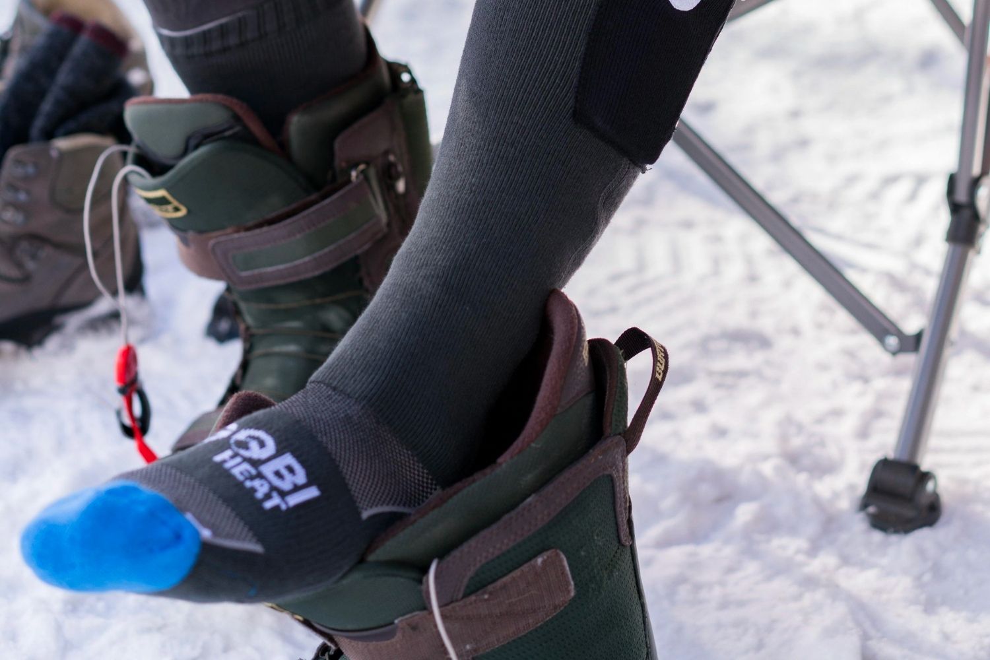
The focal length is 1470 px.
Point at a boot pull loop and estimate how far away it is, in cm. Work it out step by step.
Pixel: (657, 379)
Opposite edges: (631, 452), (645, 332)
Size in the image = √((645 − 631)² + (452 − 332)²) = 121 px
Physical size ≈ 6.7 cm
Depth = focal length × physical size ÷ size in the image = 1470 × 6.7 ÷ 121 = 81.4 cm
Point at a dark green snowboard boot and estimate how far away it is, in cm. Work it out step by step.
Pixel: (288, 210)
Opposite edges: (184, 447), (371, 47)
Size in the image = √((371 − 184)² + (447 − 47)²) = 442 px
Physical size ≈ 31.1 cm
Depth = focal length × physical size ÷ size in the image = 1470 × 31.1 ÷ 442 = 103.4 cm
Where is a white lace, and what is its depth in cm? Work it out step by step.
Pixel: (116, 228)
Opposite edges: (108, 148), (124, 342)
Size in the image = √((124 − 108)² + (342 − 148)²) = 195 px
Physical size ≈ 14.2 cm
Depth = focal length × physical size ÷ size in the image = 1470 × 14.2 ÷ 195 = 107.0 cm
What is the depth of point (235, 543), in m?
0.695
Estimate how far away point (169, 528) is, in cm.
68.2
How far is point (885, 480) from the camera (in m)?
1.022
